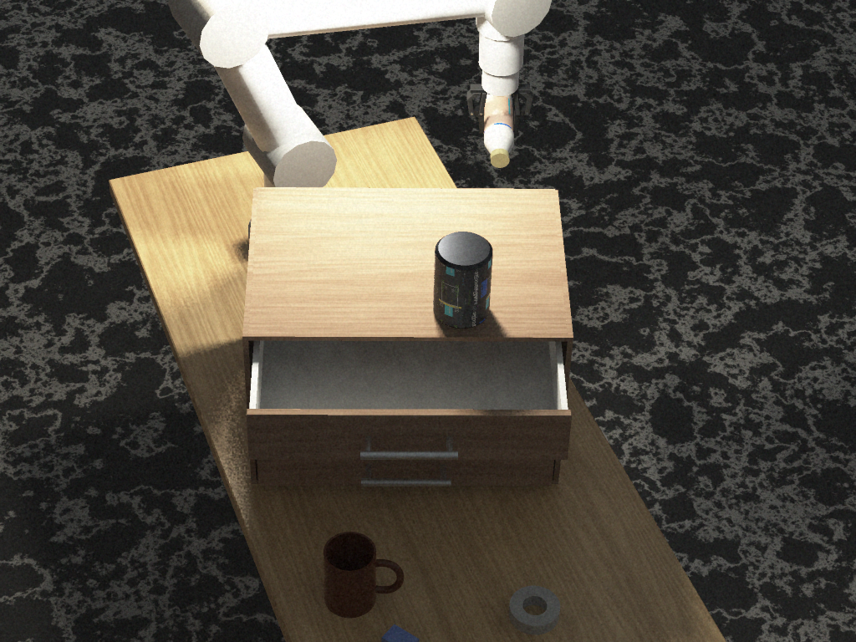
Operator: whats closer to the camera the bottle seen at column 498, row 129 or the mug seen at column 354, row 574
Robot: The mug
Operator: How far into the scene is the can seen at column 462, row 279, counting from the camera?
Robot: 2.46 m
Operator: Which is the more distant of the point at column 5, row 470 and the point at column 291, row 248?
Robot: The point at column 5, row 470
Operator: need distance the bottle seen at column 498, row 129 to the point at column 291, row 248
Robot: 0.59 m
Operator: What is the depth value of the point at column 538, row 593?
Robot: 2.54 m
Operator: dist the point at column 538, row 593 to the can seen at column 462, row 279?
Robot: 0.43 m
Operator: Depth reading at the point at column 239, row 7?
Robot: 2.66 m
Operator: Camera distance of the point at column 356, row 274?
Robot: 2.60 m
